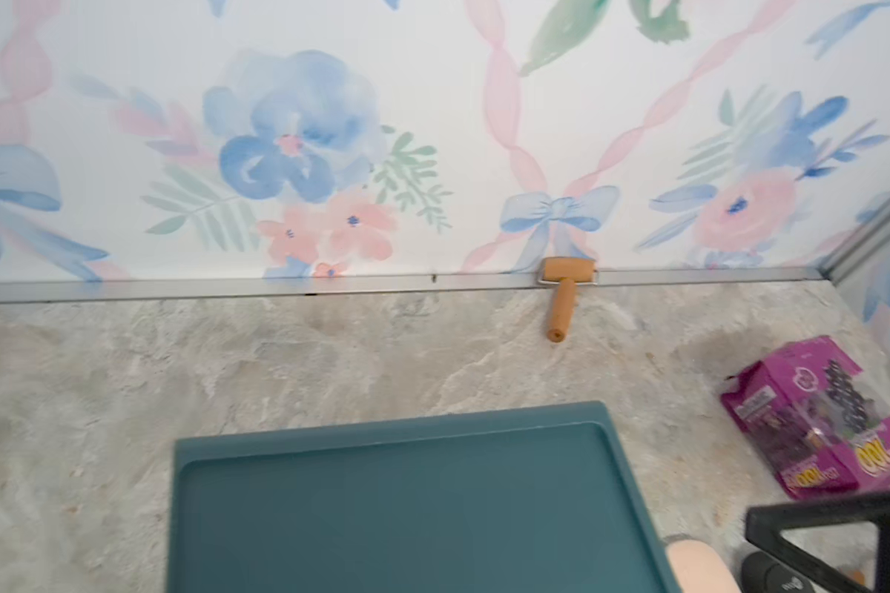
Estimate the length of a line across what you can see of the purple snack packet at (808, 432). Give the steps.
Real size ≈ 13.6 cm
Edge pixels: (767, 463), (871, 387)
Size in the image = √((871 − 767)² + (463 − 387)²) = 129 px
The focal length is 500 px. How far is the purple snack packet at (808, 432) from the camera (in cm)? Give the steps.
Distance = focal length × real size / size in the image = 500 × 13.6 / 129 = 52.7 cm
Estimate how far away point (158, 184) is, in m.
0.45
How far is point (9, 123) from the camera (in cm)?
38.2
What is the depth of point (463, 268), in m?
0.61
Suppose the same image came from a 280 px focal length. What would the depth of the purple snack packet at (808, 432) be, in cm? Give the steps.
Distance = focal length × real size / size in the image = 280 × 13.6 / 129 = 29.5 cm
